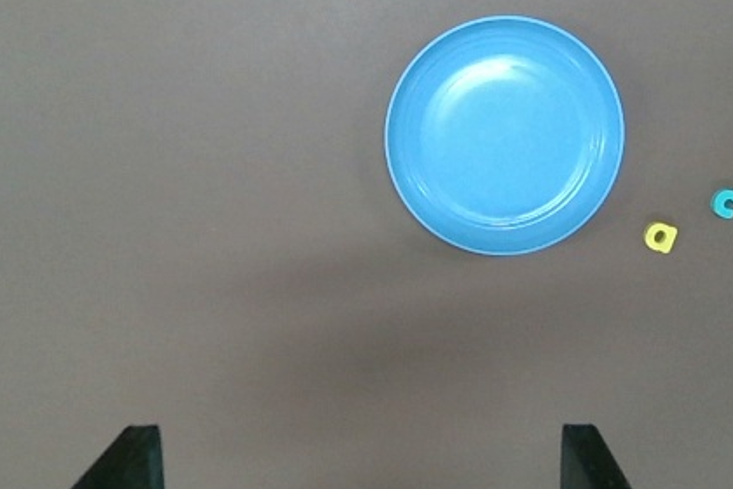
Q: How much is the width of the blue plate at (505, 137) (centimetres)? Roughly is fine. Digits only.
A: 20
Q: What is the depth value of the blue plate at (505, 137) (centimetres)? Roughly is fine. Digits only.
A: 57
